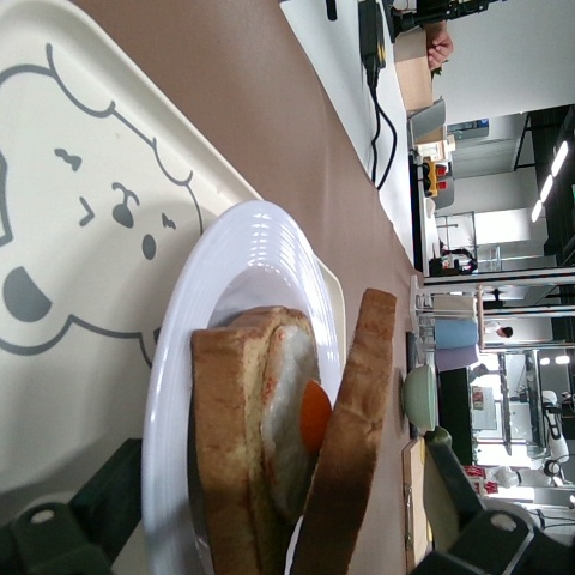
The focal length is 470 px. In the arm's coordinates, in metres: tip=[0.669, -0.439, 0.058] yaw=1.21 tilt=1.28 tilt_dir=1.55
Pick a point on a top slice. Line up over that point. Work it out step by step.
Top slice: pixel (350, 443)
Where the gripper would land: (257, 467)
Offset right in the image ≈ -0.007 m (measured parallel to the ground, though from here the point appears right of the landing spot)
Offset up in the image ≈ 0.009 m
Image right, in the arm's axes = (cos(yaw), sin(yaw)) = (cos(1.21), sin(1.21)) = (0.353, 0.936)
Image up, in the arm's axes = (-sin(yaw), cos(yaw)) = (-0.936, 0.353)
Move = offset right · image right + offset up · image up = -0.007 · (0.353, 0.936) + 0.009 · (-0.936, 0.353) = (-0.011, -0.003) m
New position = tip + move = (0.669, -0.439) + (-0.011, -0.003) = (0.658, -0.442) m
Length of the move = √((-0.011)² + (-0.003)²) = 0.011 m
Lined up to begin with (within 0.02 m)? 0.011 < 0.02, so yes
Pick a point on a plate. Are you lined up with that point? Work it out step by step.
Plate: pixel (230, 265)
Where the gripper would land: (257, 467)
Offset right in the image ≈ -0.005 m
Offset up in the image ≈ 0.076 m
Image right, in the arm's axes = (cos(yaw), sin(yaw)) = (cos(1.21), sin(1.21)) = (0.353, 0.936)
Image up, in the arm's axes = (-sin(yaw), cos(yaw)) = (-0.936, 0.353)
Move = offset right · image right + offset up · image up = -0.005 · (0.353, 0.936) + 0.076 · (-0.936, 0.353) = (-0.073, 0.022) m
New position = tip + move = (0.669, -0.439) + (-0.073, 0.022) = (0.596, -0.417) m
Length of the move = √((-0.073)² + 0.022²) = 0.076 m
Lined up (within 0.02 m)? 0.076 ≥ 0.02, so no
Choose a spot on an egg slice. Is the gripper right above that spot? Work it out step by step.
Egg slice: pixel (289, 417)
Where the gripper would land: (257, 467)
Offset right in the image ≈ 0.027 m
Offset up in the image ≈ 0.017 m
Image right, in the arm's axes = (cos(yaw), sin(yaw)) = (cos(1.21), sin(1.21)) = (0.353, 0.936)
Image up, in the arm's axes = (-sin(yaw), cos(yaw)) = (-0.936, 0.353)
Move = offset right · image right + offset up · image up = 0.027 · (0.353, 0.936) + 0.017 · (-0.936, 0.353) = (-0.006, 0.031) m
New position = tip + move = (0.669, -0.439) + (-0.006, 0.031) = (0.663, -0.408) m
Length of the move = √((-0.006)² + 0.031²) = 0.032 m
Lined up (within 0.02 m)? 0.032 ≥ 0.02, so no
